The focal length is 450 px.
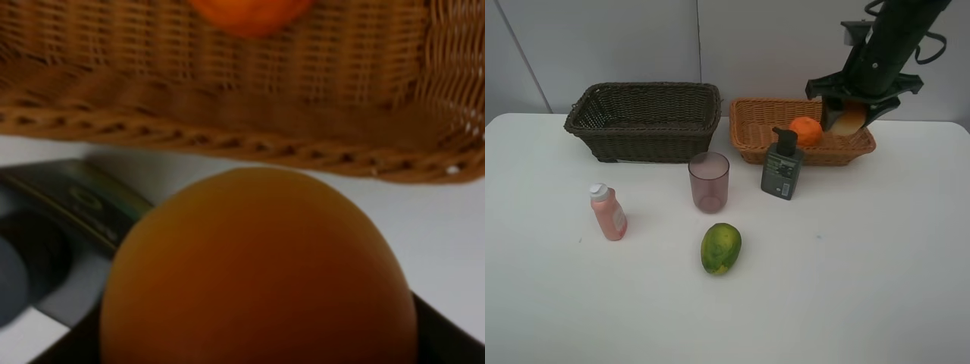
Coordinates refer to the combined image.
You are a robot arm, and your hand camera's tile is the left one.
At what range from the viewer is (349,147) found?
0.643ft

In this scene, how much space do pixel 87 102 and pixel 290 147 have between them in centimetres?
9.5

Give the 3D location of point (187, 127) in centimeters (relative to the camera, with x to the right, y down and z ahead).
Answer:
(-2.4, -2.6, 20.1)

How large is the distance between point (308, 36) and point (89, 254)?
157 mm

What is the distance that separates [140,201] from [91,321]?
0.500 feet

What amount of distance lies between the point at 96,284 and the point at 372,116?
160 millimetres

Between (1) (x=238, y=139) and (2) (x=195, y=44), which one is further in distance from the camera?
(2) (x=195, y=44)

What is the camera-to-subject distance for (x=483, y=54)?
22.5 cm

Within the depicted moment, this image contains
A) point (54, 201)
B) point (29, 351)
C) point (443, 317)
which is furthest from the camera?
point (54, 201)

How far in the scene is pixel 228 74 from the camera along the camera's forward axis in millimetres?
252

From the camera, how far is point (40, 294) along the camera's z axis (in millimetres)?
171

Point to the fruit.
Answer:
(258, 274)

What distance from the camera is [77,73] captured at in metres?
0.24

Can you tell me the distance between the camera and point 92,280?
0.19 metres

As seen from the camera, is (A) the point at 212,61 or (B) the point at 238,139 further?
(A) the point at 212,61

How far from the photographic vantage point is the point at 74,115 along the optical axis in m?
0.20

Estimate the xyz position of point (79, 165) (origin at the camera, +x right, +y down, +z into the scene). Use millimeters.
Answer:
(-90, -11, 255)

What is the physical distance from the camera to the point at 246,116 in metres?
0.23
